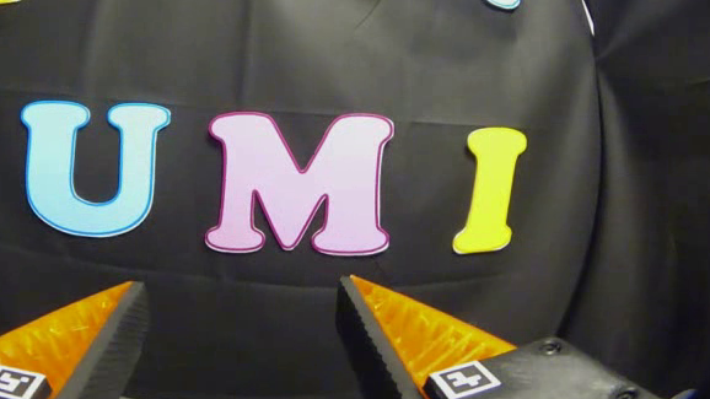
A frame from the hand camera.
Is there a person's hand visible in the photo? No, there is no hand.
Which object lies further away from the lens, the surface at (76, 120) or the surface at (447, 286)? the surface at (447, 286)
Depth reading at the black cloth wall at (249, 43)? about 65.2 centimeters
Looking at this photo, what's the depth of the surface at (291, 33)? about 65.9 centimeters
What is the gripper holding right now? The gripper isn't holding anything; its jaws are open and empty.
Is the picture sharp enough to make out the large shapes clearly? Yes, clear but slightly soft.
